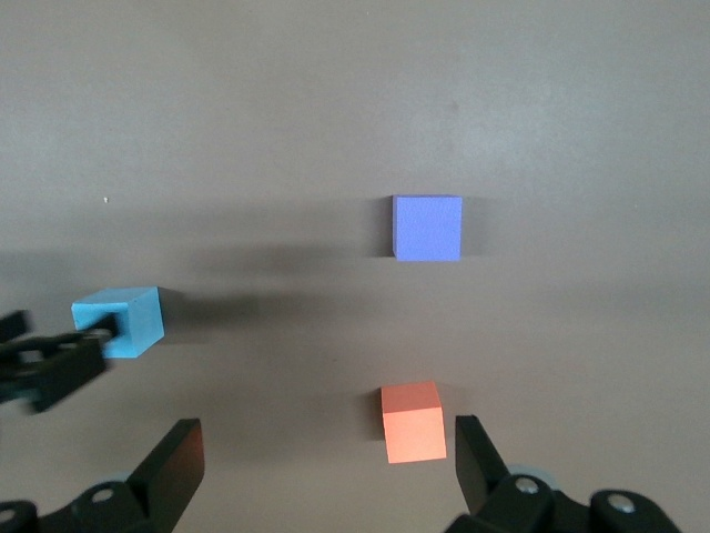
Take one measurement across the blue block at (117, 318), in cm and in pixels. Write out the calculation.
Physical span ≈ 7.4 cm
Edges: (116, 289), (120, 358)
Span in pixels = √((120 - 116)² + (358 - 289)²) = 69 px
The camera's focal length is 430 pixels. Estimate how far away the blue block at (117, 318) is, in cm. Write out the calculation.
Depth = focal length × physical span / span in pixels = 430 × 7.4 / 69 = 46.1 cm
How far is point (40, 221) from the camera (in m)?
0.46
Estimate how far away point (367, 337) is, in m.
0.48
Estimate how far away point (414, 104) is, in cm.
42.9
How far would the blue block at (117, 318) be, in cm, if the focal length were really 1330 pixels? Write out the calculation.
Depth = focal length × physical span / span in pixels = 1330 × 7.4 / 69 = 142.6 cm
